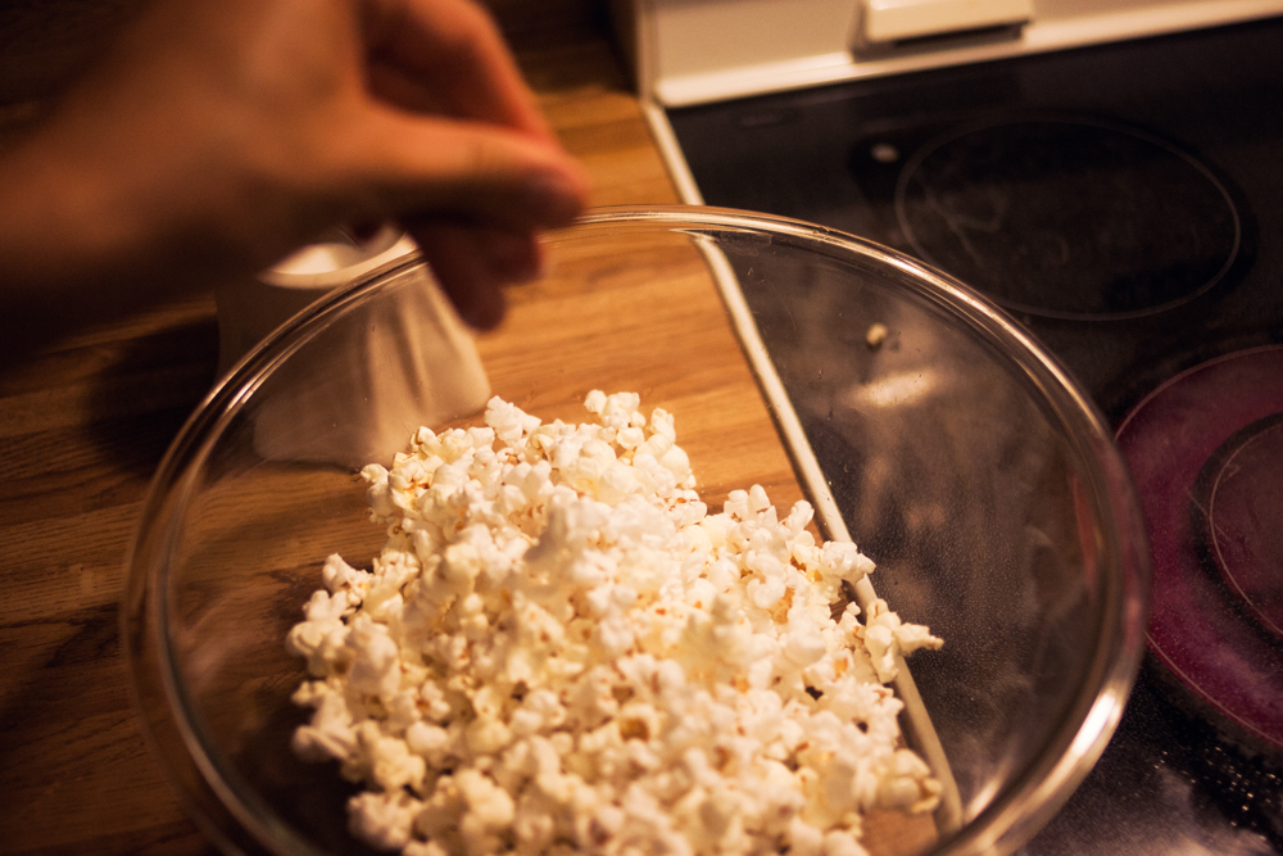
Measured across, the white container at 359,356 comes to 0.097 m.
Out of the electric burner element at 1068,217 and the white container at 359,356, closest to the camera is the white container.
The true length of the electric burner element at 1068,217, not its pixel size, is 0.150 m.
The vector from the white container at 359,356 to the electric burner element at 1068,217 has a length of 0.309 m.
